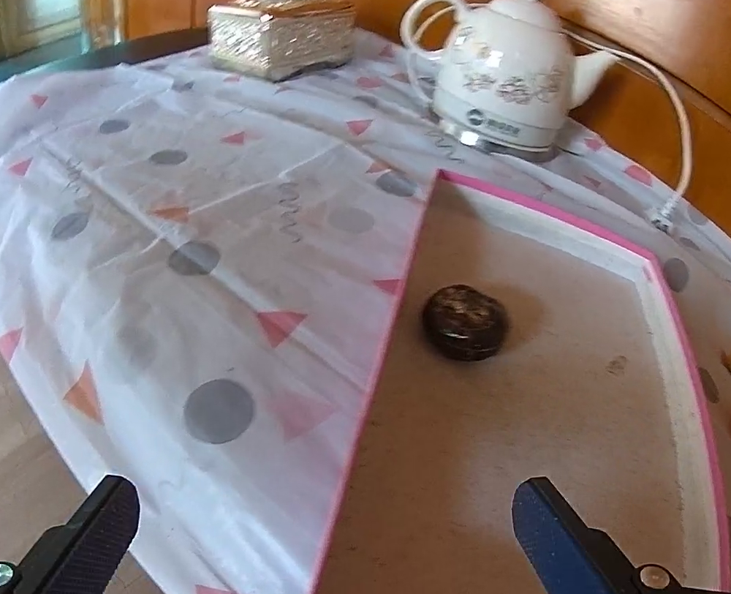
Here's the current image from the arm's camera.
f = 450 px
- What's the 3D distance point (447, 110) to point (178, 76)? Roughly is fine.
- 13 inches
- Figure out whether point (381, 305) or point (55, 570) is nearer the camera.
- point (55, 570)
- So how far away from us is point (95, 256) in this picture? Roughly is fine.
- 9 inches
